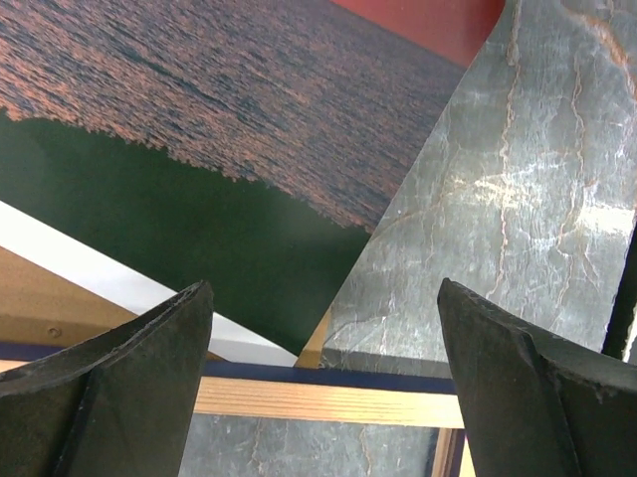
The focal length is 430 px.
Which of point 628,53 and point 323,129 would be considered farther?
point 628,53

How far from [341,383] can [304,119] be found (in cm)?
11.4

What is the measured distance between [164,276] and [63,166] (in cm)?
6.2

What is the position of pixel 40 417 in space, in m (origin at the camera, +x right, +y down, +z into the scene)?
(-0.039, 0.026, 0.062)

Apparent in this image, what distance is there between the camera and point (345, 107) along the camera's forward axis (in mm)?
180

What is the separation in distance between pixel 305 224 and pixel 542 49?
13.9cm

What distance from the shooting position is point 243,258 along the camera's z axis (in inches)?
7.52

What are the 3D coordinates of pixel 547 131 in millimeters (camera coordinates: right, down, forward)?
(109, -51, 201)

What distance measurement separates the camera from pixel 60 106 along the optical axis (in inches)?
7.11

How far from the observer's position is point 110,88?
182mm

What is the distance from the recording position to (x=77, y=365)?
0.082m

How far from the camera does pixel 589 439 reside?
63mm

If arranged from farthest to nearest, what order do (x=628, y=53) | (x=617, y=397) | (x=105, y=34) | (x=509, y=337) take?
(x=628, y=53)
(x=105, y=34)
(x=509, y=337)
(x=617, y=397)

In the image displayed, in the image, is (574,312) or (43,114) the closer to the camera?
(43,114)

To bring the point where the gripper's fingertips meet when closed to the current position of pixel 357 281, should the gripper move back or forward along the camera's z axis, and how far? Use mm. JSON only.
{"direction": "forward", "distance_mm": 50}

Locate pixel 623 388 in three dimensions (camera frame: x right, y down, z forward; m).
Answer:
(0.044, 0.022, 0.060)

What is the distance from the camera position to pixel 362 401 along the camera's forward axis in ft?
0.602

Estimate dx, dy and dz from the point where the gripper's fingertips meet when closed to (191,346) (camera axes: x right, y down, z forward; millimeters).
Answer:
(-40, 12, -23)

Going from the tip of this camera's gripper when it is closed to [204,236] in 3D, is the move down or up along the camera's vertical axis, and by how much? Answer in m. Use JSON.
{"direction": "up", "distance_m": 0.020}

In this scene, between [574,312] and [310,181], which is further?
[574,312]

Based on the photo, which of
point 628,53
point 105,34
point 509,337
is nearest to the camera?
point 509,337

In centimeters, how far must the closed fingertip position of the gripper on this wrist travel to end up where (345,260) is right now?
4.7

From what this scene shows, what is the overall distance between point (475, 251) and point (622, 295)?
0.082 m

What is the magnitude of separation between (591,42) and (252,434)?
245 mm

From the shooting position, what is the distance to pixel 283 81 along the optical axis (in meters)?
0.178

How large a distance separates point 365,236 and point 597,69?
0.454 ft

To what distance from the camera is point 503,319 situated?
0.346 feet
